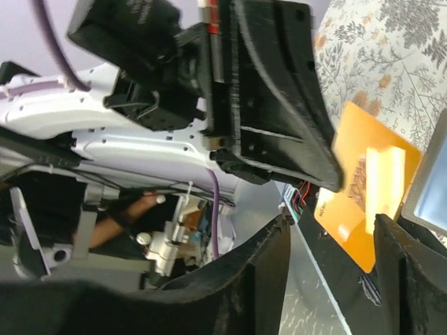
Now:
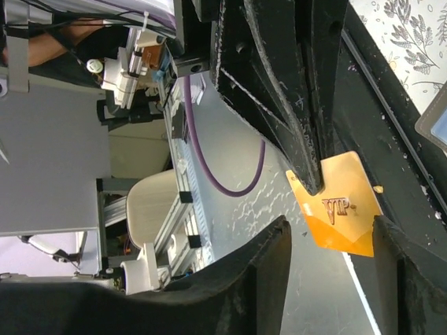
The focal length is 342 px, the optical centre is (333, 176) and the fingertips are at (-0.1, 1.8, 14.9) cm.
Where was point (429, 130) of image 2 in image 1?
[413, 213]
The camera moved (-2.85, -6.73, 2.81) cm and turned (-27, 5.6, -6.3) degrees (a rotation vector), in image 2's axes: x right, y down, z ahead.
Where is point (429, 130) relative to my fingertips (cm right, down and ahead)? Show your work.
In image 1: (413, 213)
Lens distortion: small
With the camera's turn undone = (413, 213) rotated by (27, -5.6, 6.3) degrees = (386, 54)
Parallax in y = 54 - 130 = -76 px
Pixels from centre = 54 - 176 = -122 px
Depth = (focal length * move down - pixels from centre * move ahead) / parallax = (342 * (-6.73) - (-122) * 2.81) / (-76) = (-2301.66 - (-342.82)) / (-76) = -1958.84 / (-76) = 25.8 cm
Right of the camera = (x - centre x) * depth / focal length = (429 - 333) * 25.8 / 342 = 7.2 cm
Down from the camera = (y - centre y) * depth / focal length = (130 - 176) * 25.8 / 342 = -3.5 cm
From the fingertips = (right, down, depth) - fingertips = (7.2, -3.5, 25.8) - (-0.1, 1.8, 14.9) = (7.3, -5.3, 10.9) cm
Between the fingers? no
